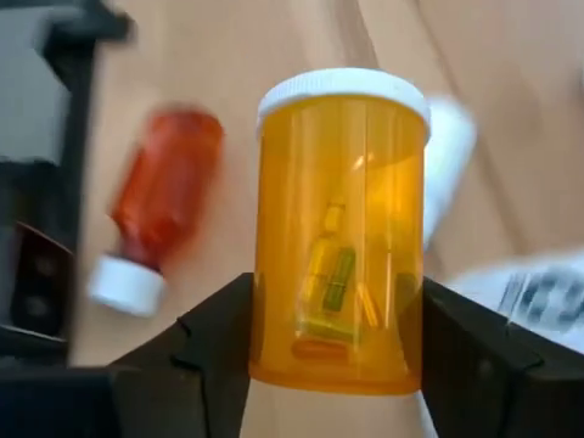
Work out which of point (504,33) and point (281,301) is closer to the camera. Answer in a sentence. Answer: Of point (504,33) and point (281,301), the camera is closer to point (281,301).
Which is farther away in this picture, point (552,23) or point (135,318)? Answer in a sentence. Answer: Of point (552,23) and point (135,318), the one with the larger depth is point (552,23).
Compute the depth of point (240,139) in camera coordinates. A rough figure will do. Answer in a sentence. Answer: The distance from the camera to point (240,139) comes out to 23 centimetres.
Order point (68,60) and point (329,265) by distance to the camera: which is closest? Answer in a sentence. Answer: In the comparison between point (68,60) and point (329,265), the closer to the camera is point (329,265).
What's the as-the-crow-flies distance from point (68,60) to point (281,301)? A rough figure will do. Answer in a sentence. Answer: The actual distance between point (68,60) and point (281,301) is close to 26 centimetres.
